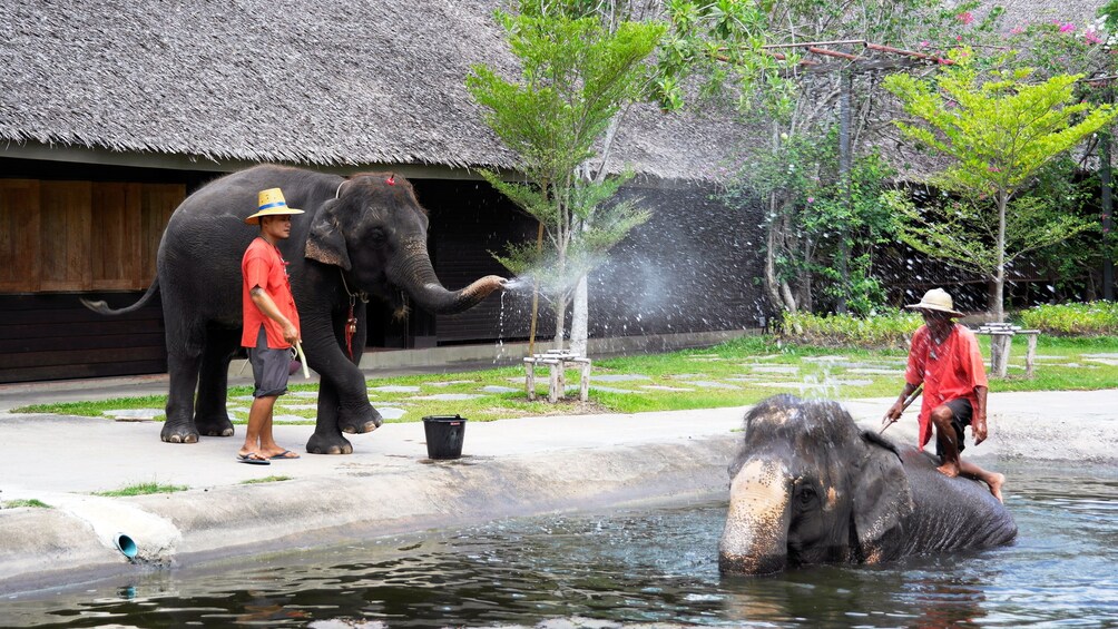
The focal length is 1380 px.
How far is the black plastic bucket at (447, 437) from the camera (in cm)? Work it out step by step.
Endpoints: (444, 416), (444, 460)
Actual size: about 30.7 cm
Apparent size = 460 - 416 = 44 px
Distance = focal length * actual size / apparent size = 1380 * 30.7 / 44 = 962.9 cm
